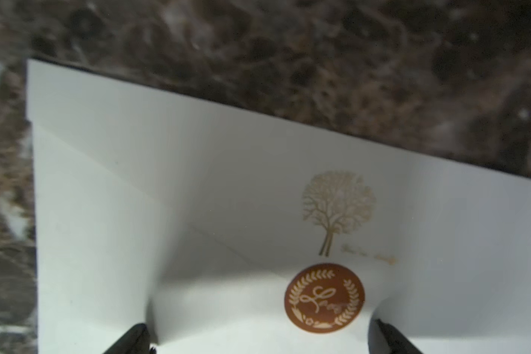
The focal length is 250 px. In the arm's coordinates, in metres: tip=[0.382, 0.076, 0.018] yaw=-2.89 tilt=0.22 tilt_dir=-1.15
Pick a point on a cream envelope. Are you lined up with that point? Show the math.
Cream envelope: at (188, 210)
Spot straight below the gripper: (260, 323)
Gap right in the picture ≈ -0.025 m
Gap up in the picture ≈ 0.044 m
Picture right, in the arm's axes = (cos(yaw), sin(yaw)) = (cos(-2.89), sin(-2.89)) = (-0.969, -0.249)
Picture up, in the arm's axes = (-sin(yaw), cos(yaw)) = (0.249, -0.969)
Move = gap right · picture right + gap up · picture up = -0.025 · (-0.969, -0.249) + 0.044 · (0.249, -0.969) = (0.035, -0.036) m
Goal = tip + move = (0.382, 0.076) + (0.035, -0.036) = (0.417, 0.040) m
Distance to move = √(0.035² + (-0.036)²) = 0.050 m
Lined up (within 0.02 m)? 0.050 ≥ 0.02, so no
